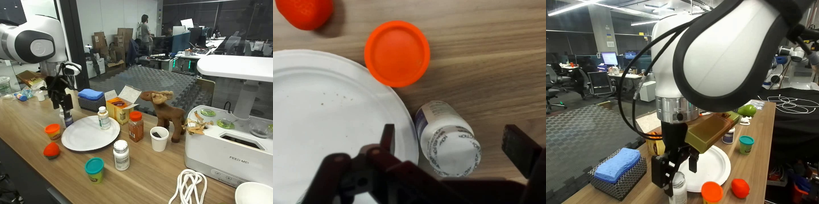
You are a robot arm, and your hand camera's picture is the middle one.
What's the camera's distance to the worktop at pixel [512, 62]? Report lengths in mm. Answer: Around 226mm.
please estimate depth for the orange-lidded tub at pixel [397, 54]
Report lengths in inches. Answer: Close to 6.5in.
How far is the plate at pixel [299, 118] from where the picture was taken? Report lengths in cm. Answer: The depth is 22.3cm.
